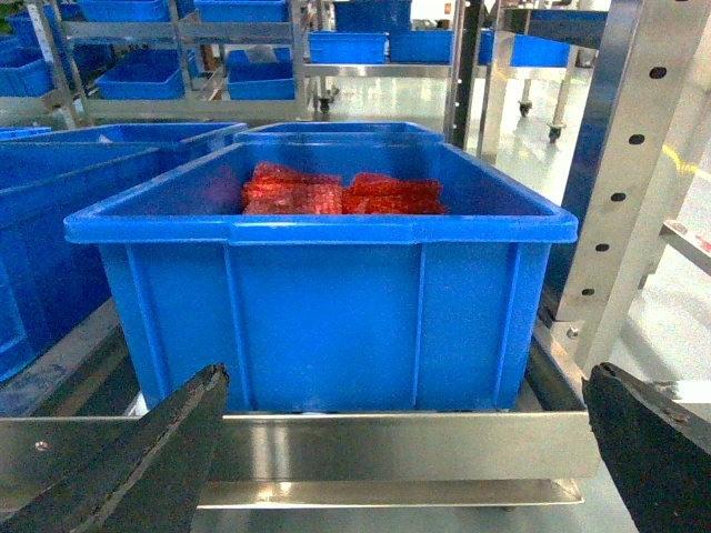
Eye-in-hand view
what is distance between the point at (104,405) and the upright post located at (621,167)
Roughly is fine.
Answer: about 0.49 meters
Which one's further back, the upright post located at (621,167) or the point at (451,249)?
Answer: the upright post located at (621,167)
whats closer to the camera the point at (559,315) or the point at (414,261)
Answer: the point at (414,261)
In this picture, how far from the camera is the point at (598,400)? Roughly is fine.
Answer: about 0.09 meters
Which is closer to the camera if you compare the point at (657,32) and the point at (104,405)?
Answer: the point at (657,32)
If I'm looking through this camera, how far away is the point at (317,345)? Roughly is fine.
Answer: about 0.33 meters
